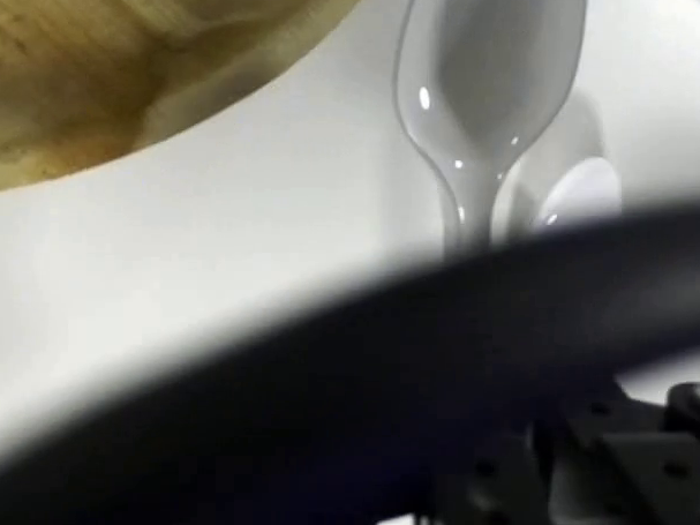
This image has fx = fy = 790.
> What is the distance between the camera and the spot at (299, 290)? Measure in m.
0.220 m from the camera.
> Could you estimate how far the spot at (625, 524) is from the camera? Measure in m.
That's 0.096 m.
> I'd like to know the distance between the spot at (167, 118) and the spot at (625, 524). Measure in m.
roughly 0.112 m
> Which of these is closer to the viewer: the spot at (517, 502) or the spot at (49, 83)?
The spot at (517, 502) is in front.
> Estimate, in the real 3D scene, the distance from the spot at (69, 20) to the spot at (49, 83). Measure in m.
It comes to 0.015 m.
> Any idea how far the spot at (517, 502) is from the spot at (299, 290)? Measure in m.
About 0.134 m, straight-line.
